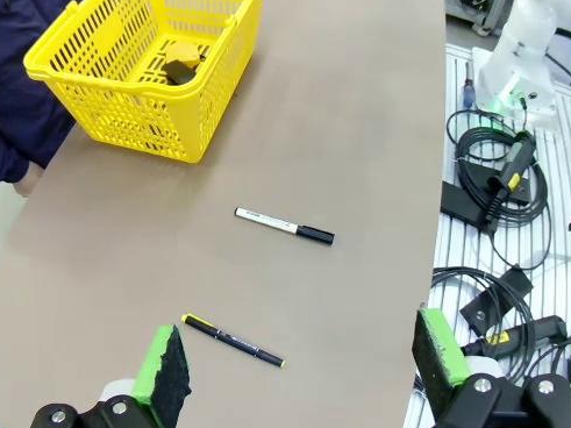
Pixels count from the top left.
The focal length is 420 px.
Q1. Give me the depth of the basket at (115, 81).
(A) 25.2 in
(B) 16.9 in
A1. B

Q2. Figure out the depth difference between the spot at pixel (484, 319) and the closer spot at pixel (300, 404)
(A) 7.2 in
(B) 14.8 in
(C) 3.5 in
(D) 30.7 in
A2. A

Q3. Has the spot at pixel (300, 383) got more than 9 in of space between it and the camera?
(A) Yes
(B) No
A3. A

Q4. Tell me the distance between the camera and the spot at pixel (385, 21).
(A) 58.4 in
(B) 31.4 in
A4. B

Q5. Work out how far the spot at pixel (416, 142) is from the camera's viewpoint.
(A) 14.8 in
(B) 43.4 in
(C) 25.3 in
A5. C

